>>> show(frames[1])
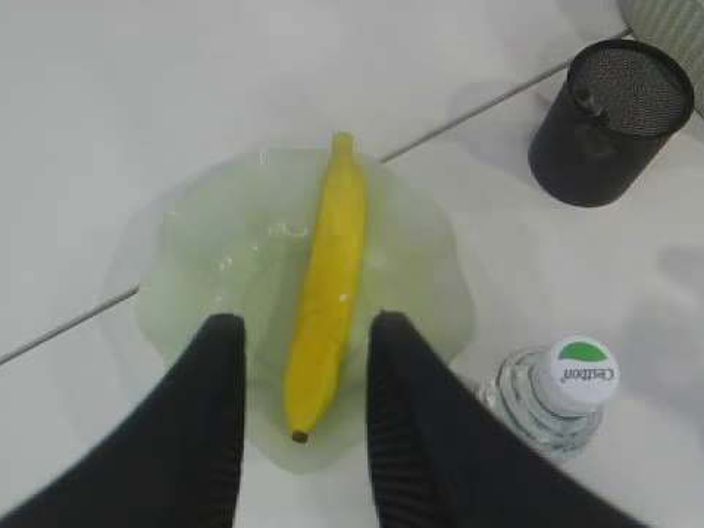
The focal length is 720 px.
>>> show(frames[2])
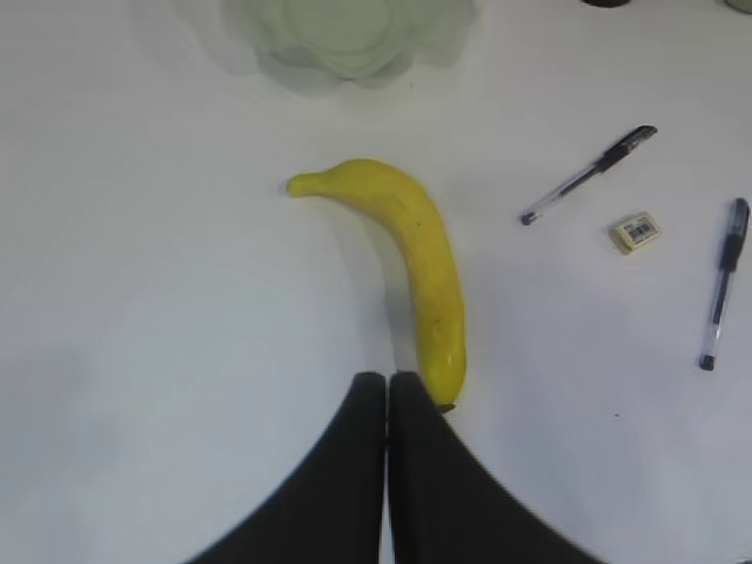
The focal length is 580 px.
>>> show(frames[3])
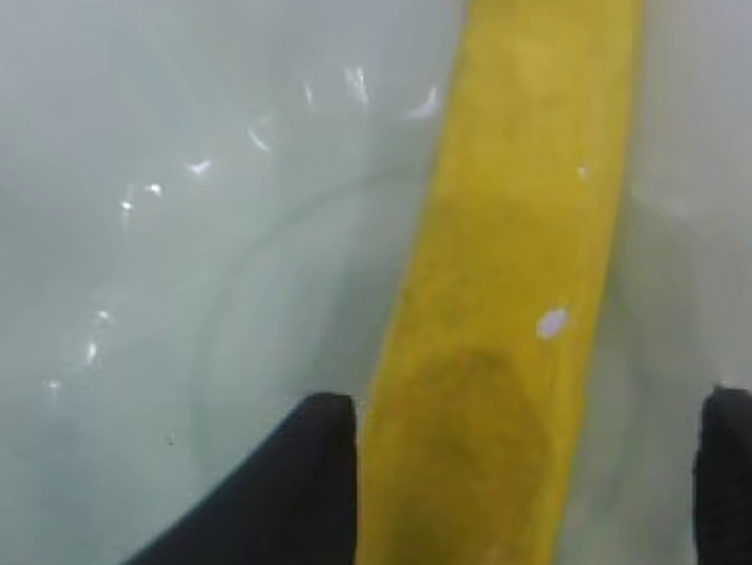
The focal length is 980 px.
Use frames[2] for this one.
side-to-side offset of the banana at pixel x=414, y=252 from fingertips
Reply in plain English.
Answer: To line the gripper up with the banana at pixel x=414, y=252, it needs to move 2.2 centimeters to the right.
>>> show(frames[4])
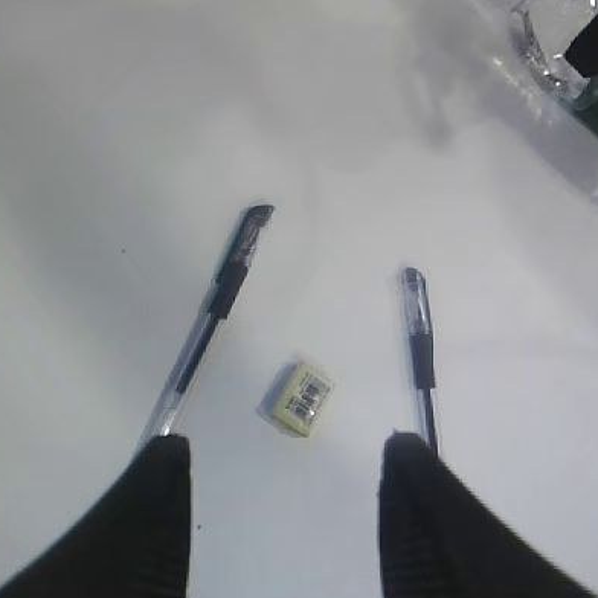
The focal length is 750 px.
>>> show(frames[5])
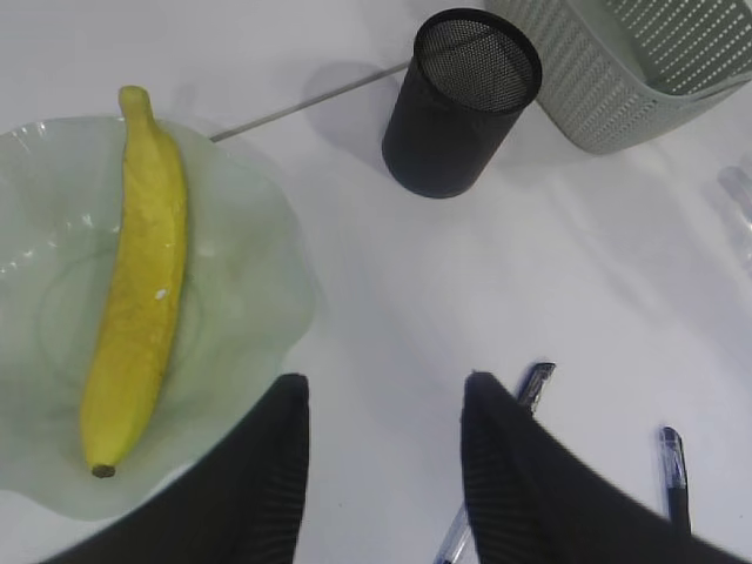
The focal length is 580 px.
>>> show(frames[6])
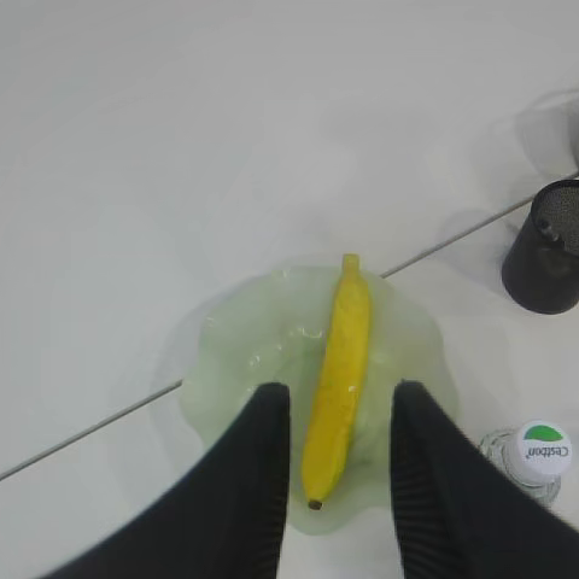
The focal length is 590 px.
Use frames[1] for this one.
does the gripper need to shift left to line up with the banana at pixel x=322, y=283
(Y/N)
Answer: N
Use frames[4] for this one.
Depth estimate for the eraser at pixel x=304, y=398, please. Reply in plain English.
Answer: In camera coordinates, the eraser at pixel x=304, y=398 has a depth of 37.1 centimeters.
